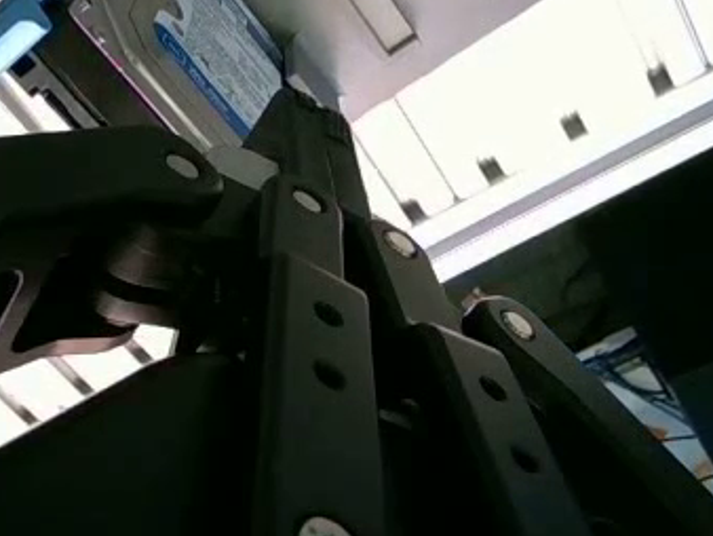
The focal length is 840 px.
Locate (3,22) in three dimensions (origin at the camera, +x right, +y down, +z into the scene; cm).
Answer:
(-7.6, -5.3, 16.9)

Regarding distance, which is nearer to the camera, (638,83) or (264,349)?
(264,349)

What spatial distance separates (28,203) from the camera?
9.0 cm

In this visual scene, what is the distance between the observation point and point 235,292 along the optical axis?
0.356 feet

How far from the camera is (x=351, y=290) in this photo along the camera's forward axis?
10.2 cm

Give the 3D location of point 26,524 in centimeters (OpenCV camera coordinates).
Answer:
(-2.5, 2.0, 6.3)

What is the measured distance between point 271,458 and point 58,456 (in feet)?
0.060

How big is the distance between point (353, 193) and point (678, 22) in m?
0.269

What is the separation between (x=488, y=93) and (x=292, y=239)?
276 millimetres

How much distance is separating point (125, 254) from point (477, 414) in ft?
0.160

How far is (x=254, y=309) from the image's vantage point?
0.098m

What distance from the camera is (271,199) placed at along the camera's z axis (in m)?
0.116

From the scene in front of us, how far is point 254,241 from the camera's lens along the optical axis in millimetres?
110

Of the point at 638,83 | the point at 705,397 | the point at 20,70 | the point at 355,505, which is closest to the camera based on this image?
the point at 355,505

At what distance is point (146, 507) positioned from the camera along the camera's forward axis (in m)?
0.070

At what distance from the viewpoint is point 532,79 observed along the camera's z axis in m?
0.365

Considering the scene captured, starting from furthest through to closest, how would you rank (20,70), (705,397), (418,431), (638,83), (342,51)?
(705,397), (638,83), (342,51), (20,70), (418,431)

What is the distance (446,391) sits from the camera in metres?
0.094

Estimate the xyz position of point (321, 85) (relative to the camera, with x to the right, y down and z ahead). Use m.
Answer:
(-0.014, -0.074, 0.336)

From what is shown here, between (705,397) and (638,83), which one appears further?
(705,397)

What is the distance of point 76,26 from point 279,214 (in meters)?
0.093

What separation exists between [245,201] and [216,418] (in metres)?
0.045

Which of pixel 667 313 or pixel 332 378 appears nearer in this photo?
pixel 332 378
